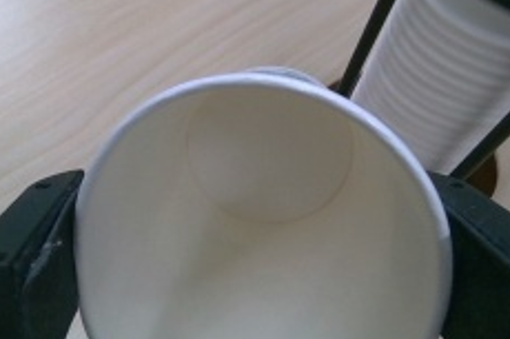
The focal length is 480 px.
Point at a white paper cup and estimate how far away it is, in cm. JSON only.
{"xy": [264, 255], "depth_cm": 12.7}
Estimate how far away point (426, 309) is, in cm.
8.1
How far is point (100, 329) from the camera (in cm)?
8.8
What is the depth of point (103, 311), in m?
0.09
